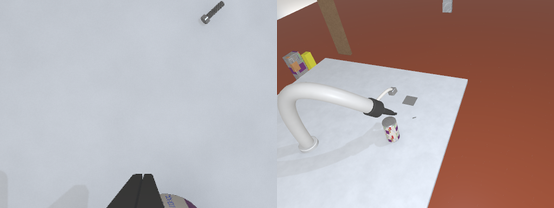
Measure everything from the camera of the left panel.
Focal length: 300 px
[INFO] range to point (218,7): 0.198 meters
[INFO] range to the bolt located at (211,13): 0.198 meters
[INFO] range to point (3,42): 0.201 meters
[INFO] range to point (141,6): 0.202 meters
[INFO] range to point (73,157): 0.204 meters
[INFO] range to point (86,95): 0.203 meters
